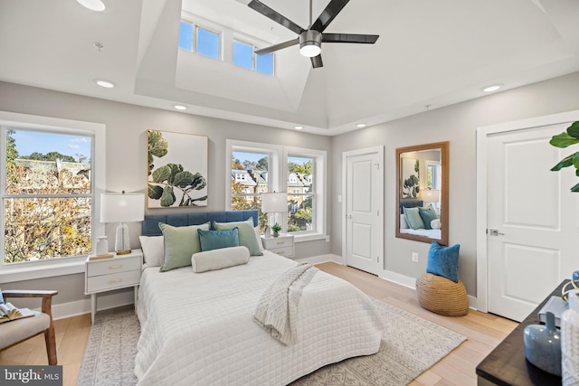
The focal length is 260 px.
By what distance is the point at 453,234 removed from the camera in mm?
3236

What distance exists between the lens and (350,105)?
390 centimetres

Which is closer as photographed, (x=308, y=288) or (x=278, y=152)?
(x=308, y=288)

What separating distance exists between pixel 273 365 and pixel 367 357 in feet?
2.91

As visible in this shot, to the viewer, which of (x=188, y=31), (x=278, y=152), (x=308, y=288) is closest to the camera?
(x=308, y=288)

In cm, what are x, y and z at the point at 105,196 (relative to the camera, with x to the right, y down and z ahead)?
(-187, 4, 266)

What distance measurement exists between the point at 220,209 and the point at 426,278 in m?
2.80

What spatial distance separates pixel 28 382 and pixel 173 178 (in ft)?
7.25

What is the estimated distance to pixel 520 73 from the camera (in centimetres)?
244

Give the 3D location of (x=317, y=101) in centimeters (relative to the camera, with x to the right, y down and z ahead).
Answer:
(43, -142, 406)

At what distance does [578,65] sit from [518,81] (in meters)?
0.40

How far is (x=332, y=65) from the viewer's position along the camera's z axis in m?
3.52

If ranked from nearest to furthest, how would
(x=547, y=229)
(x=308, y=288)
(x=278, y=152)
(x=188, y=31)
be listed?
(x=308, y=288)
(x=547, y=229)
(x=188, y=31)
(x=278, y=152)

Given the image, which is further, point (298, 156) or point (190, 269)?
point (298, 156)

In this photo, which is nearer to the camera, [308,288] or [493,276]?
[308,288]

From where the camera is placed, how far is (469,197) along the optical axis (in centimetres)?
309

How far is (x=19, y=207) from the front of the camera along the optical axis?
2.74 meters

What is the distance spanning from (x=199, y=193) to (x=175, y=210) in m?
0.37

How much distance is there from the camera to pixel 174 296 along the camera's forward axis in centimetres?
194

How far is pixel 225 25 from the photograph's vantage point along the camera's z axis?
3.28 metres

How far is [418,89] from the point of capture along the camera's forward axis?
3115mm

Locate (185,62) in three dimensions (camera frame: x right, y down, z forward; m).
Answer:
(-1.20, -1.51, 3.04)

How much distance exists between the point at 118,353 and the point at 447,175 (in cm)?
391
